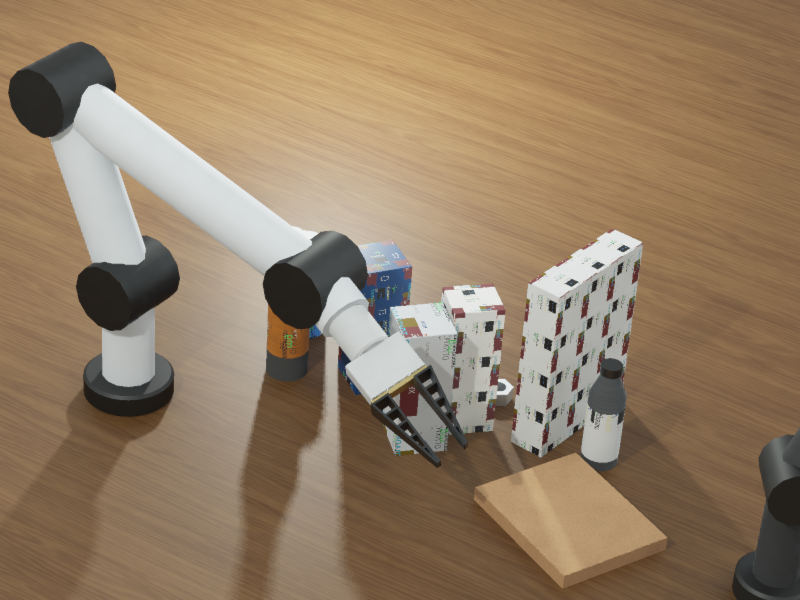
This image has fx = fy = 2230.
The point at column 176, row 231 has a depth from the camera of 3.49 metres.
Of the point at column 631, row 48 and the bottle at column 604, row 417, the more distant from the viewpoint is the point at column 631, row 48.
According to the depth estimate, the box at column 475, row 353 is 3.02 metres from the camera.
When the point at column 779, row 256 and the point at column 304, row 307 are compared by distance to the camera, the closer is the point at column 304, row 307.
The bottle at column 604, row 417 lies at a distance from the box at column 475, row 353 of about 0.19 metres.
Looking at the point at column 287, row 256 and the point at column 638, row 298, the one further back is the point at column 638, row 298.
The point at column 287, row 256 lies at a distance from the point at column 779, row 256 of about 0.99 metres.
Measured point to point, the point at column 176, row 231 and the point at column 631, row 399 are 0.79 metres apart.
